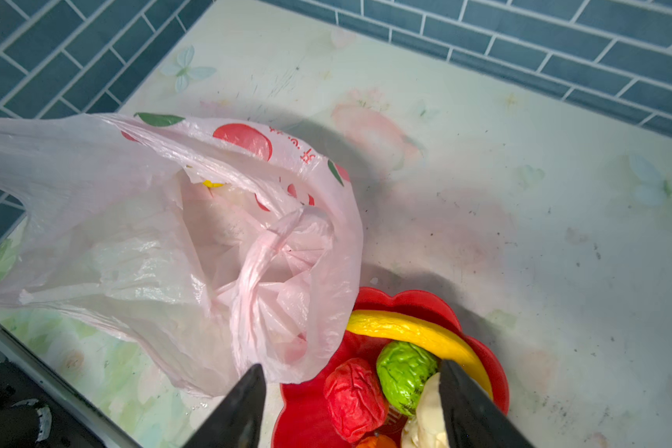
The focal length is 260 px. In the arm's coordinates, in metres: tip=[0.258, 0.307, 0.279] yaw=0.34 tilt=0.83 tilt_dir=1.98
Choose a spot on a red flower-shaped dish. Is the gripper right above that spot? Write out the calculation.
Red flower-shaped dish: at (414, 300)
Spot straight below the gripper: (363, 343)
Gap right in the image ≈ 0.063 m
Gap up in the image ≈ 0.046 m
Image right, in the arm's axes = (cos(yaw), sin(yaw)) = (cos(0.34), sin(0.34)) = (0.943, 0.333)
Image up, in the arm's axes = (-sin(yaw), cos(yaw)) = (-0.333, 0.943)
Move = gap right × image right + gap up × image up = 0.063 × (0.943, 0.333) + 0.046 × (-0.333, 0.943) = (0.044, 0.064) m
Goal = tip + move = (0.258, 0.307) + (0.044, 0.064) = (0.302, 0.371) m
Length of the move = √(0.044² + 0.064²) = 0.078 m
Lined up (within 0.02 m)? 0.078 ≥ 0.02, so no
